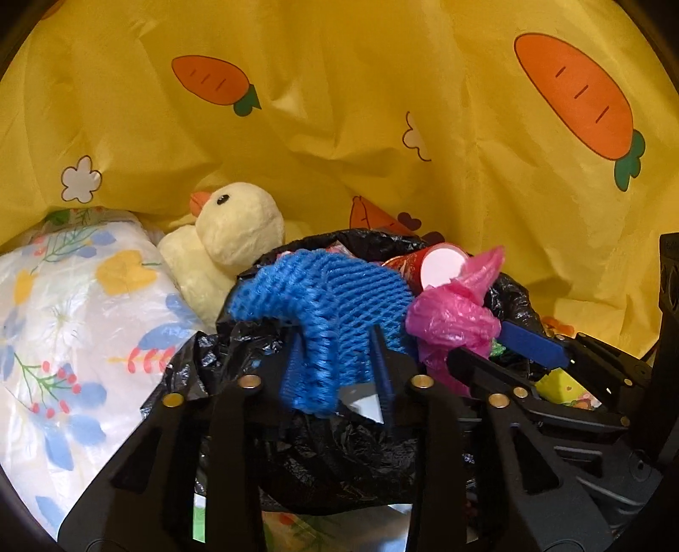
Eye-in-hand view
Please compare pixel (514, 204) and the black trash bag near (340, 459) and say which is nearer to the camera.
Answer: black trash bag near (340, 459)
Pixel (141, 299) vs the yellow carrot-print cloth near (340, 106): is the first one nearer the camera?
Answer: Yep
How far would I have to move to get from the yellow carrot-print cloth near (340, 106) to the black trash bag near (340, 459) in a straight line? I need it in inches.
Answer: 14.6
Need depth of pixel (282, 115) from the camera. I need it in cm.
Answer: 30.0
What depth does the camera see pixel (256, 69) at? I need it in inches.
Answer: 9.6
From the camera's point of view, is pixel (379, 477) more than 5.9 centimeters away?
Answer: Yep
